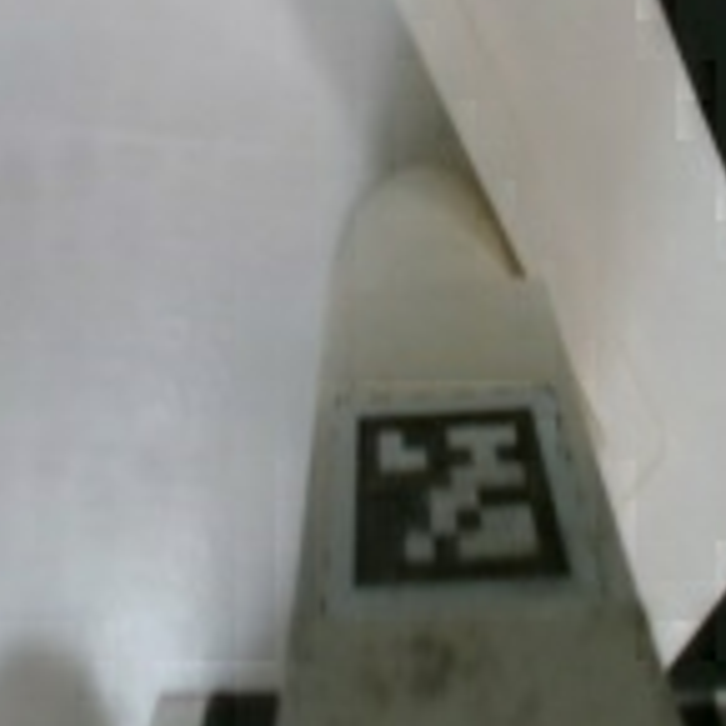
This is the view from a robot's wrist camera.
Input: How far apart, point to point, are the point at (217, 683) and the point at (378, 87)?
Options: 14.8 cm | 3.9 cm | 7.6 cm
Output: 7.6 cm
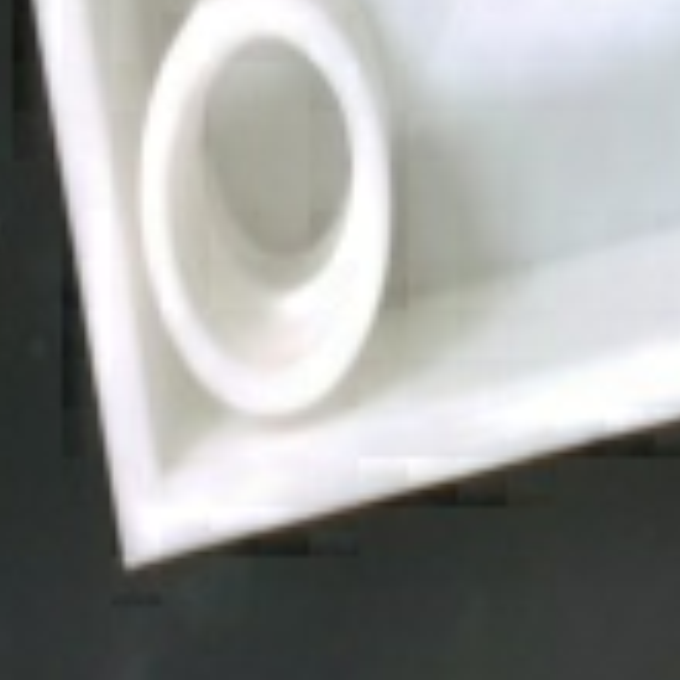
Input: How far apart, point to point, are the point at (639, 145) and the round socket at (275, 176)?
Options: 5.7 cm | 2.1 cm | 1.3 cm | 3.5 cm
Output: 5.7 cm
